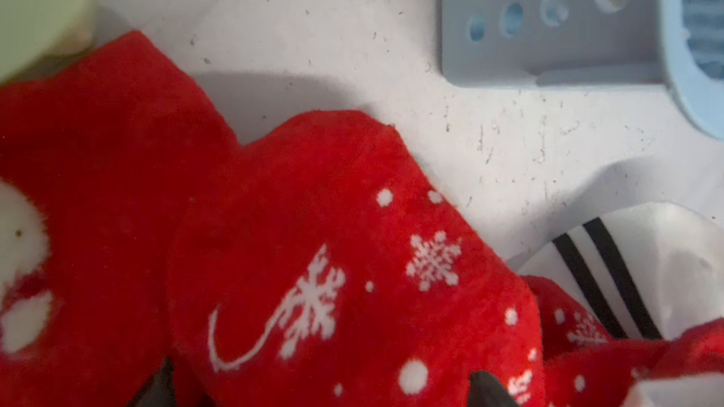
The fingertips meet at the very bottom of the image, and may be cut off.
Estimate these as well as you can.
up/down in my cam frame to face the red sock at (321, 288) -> Up.
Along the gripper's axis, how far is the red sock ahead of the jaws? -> 16 millimetres ahead.
